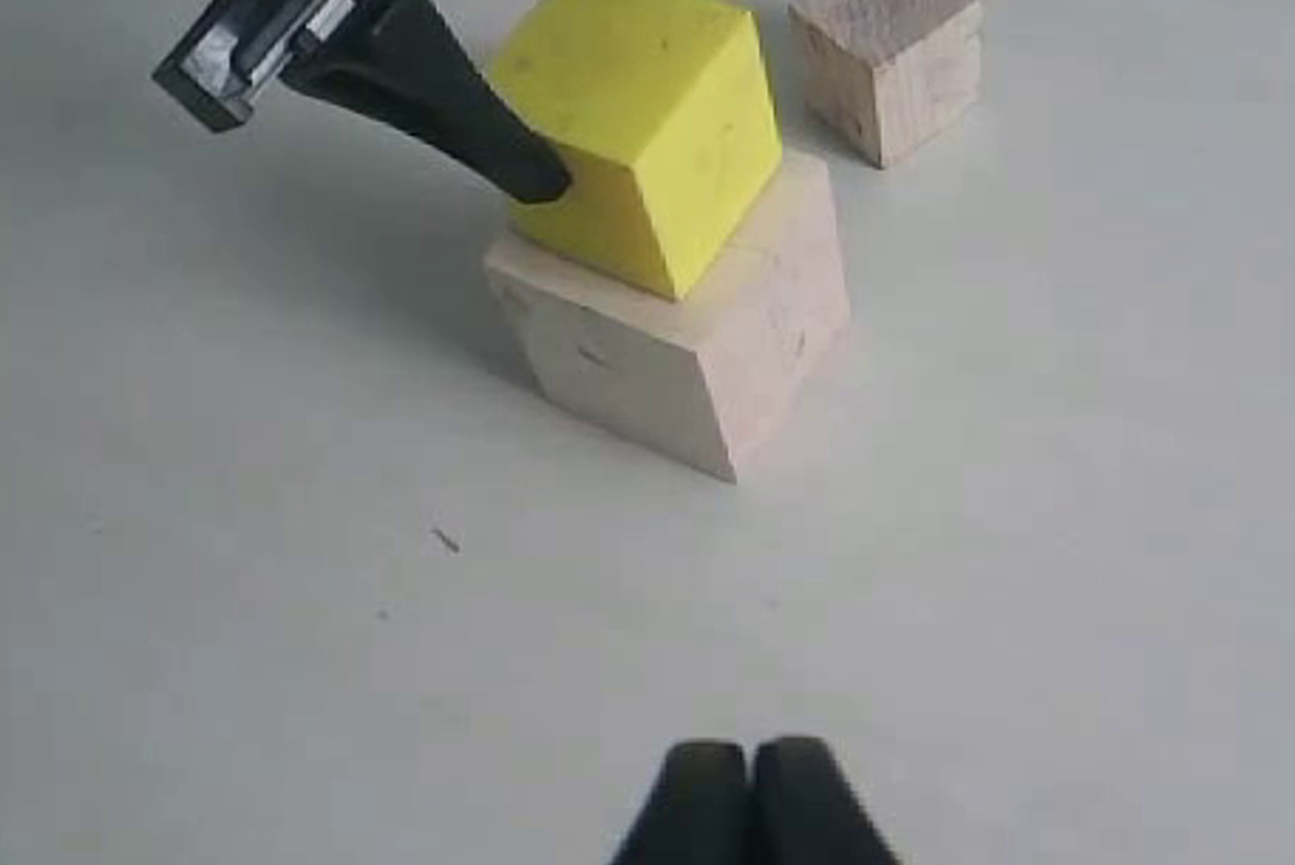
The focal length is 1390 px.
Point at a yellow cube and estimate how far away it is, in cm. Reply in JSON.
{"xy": [638, 72], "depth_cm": 37.7}
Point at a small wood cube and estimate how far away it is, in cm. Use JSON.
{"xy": [891, 29], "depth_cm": 49.4}
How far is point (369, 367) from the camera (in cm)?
51.9
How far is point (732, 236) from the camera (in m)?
0.421
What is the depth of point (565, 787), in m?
0.420
